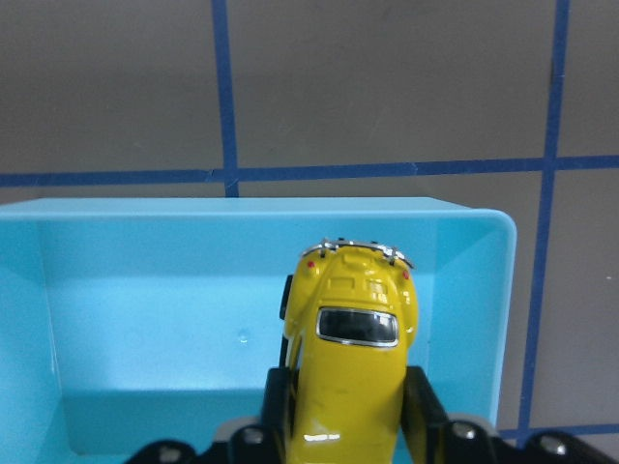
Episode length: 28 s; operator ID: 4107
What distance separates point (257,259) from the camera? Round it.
Roughly 34 centimeters from the viewpoint.
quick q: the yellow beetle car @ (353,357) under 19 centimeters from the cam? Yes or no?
yes
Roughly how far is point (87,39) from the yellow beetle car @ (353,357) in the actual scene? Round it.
About 29 centimeters apart.
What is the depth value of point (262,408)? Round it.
Looks like 13 centimeters.
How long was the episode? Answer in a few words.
28 s
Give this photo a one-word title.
Pickup
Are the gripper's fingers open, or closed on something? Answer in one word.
Closed
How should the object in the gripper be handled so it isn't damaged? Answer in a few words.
Hold gently by its sides
